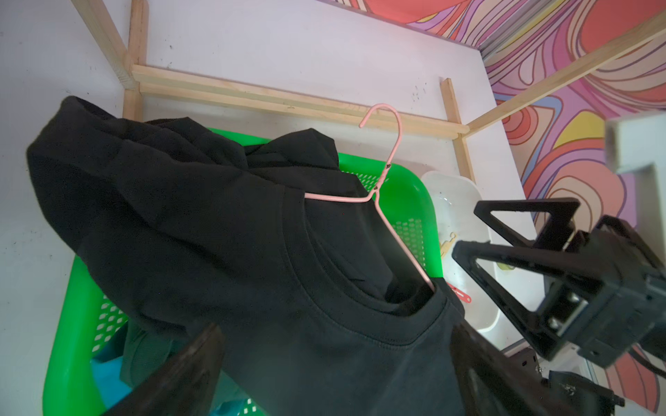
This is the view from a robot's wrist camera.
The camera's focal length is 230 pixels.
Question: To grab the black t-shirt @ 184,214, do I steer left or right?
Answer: Left

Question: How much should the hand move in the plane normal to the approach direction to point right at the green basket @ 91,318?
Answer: 186 millimeters left, 64 millimeters down

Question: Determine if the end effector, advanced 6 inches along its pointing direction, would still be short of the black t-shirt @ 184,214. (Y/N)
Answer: N

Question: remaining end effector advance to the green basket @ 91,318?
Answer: 59 millimeters

